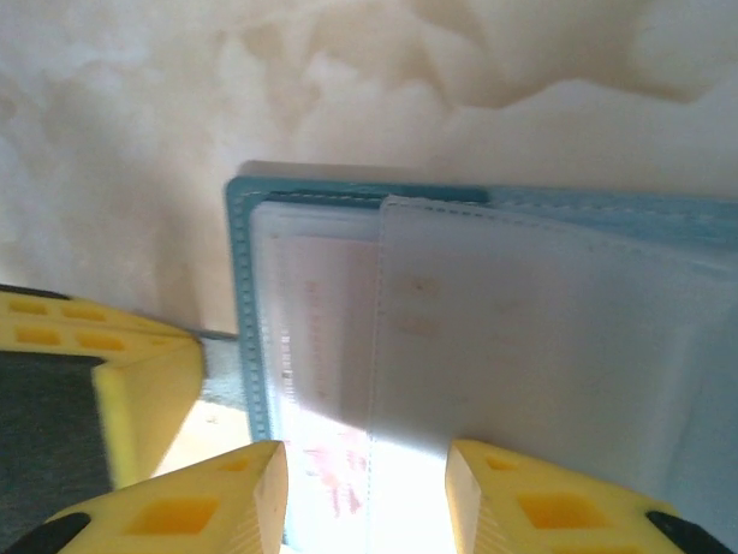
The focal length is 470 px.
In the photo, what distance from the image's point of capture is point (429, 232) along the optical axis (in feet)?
0.279

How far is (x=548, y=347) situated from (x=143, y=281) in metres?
0.109

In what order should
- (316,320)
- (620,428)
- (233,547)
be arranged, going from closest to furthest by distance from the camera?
(233,547) < (620,428) < (316,320)

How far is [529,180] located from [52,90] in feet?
0.414

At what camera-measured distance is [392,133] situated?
3.45 inches

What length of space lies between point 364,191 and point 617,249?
45 mm

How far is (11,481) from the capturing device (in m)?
0.084

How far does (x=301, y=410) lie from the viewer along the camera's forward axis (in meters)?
0.111

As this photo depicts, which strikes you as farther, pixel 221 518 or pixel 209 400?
pixel 209 400

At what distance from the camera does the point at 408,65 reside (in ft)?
0.271

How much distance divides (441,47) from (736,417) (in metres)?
0.076

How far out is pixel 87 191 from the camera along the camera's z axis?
132mm

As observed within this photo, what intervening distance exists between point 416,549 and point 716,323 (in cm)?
7.9

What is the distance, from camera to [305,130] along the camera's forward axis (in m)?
0.096

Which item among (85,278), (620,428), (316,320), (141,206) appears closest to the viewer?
(620,428)

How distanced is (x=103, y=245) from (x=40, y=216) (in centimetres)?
2.9

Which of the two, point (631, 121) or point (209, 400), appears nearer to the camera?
point (631, 121)

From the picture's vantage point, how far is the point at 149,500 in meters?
0.068

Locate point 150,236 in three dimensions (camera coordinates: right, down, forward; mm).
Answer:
(-58, -11, 126)

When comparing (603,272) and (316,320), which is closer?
(603,272)

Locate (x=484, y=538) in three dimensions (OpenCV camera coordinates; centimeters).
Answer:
(1.7, 3.8, 6.8)

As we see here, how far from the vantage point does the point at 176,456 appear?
153mm

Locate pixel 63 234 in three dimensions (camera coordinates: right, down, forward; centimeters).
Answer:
(-9.4, -1.3, 14.4)
